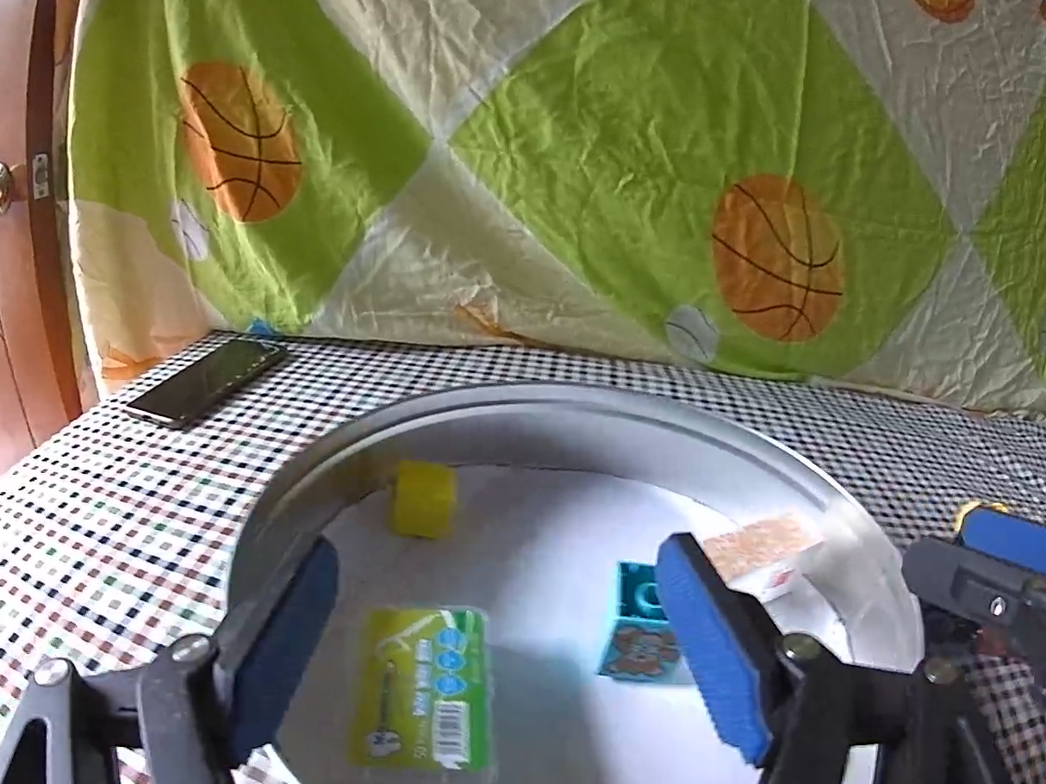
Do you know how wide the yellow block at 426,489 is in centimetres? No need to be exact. 3
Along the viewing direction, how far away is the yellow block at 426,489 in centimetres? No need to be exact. 25
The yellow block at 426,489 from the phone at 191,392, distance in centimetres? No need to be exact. 26
